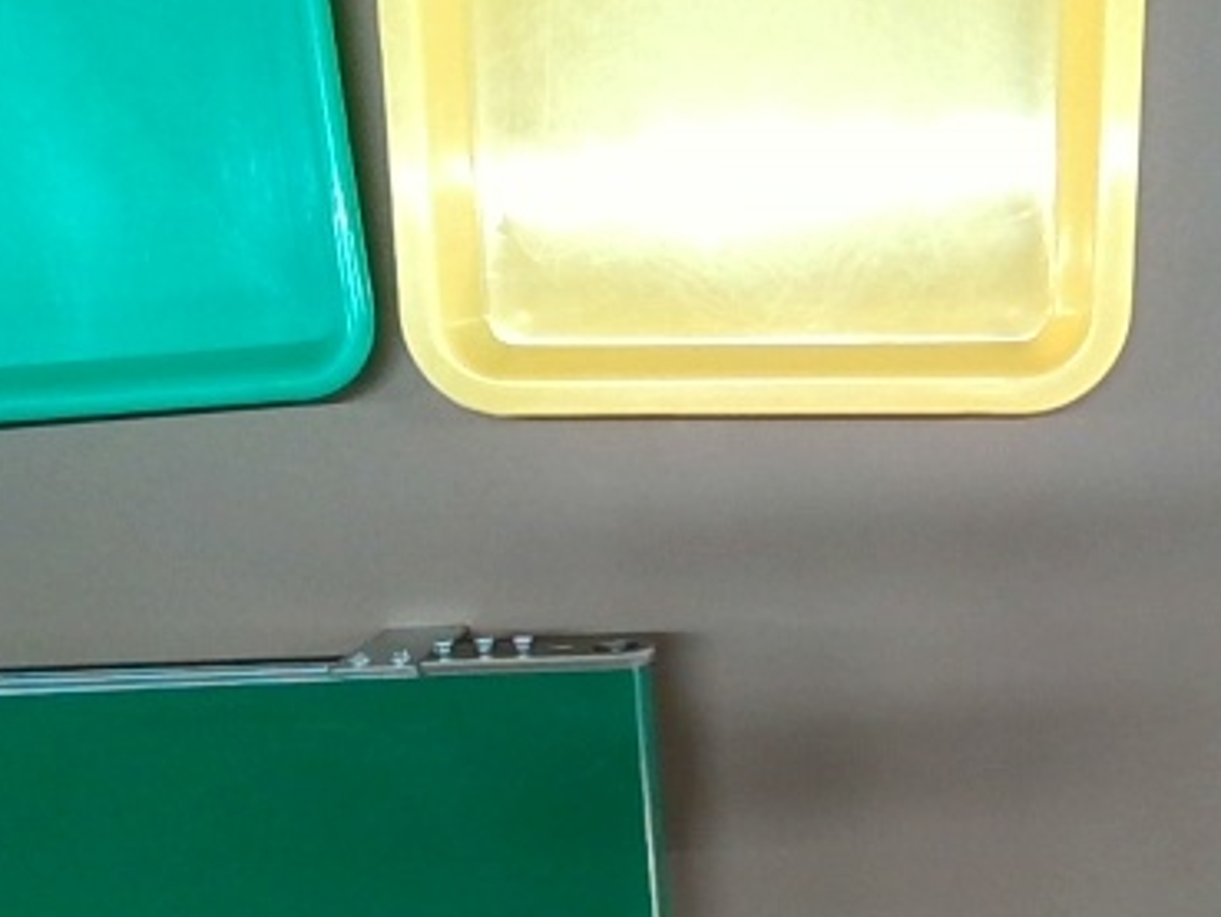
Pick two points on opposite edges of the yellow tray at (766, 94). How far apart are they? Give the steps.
Physical span ~ 26.3 cm
Opposite edges: (388, 114), (1136, 114)
Apparent span = 1136 - 388 = 748 px
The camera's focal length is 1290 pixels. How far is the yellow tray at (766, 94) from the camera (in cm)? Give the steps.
Depth = focal length * physical span / apparent span = 1290 * 26.3 / 748 = 45.4 cm
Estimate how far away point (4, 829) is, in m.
0.470
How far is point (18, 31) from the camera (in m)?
0.474
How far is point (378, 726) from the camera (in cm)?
45.7
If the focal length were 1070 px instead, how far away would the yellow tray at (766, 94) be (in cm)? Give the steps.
Depth = focal length * physical span / apparent span = 1070 * 26.3 / 748 = 37.6 cm
